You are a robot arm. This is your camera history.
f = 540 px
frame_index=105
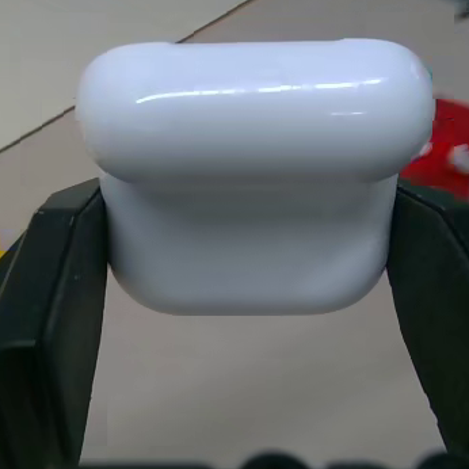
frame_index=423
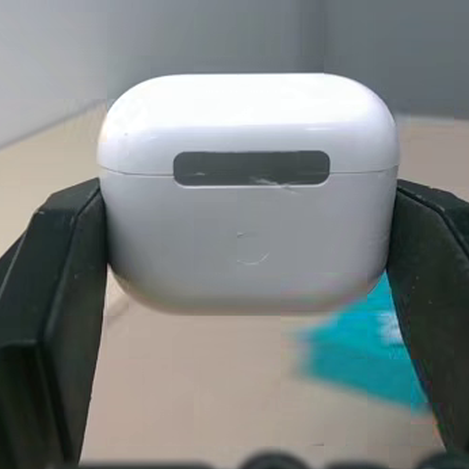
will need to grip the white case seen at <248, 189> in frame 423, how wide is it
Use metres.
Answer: ~0.046m
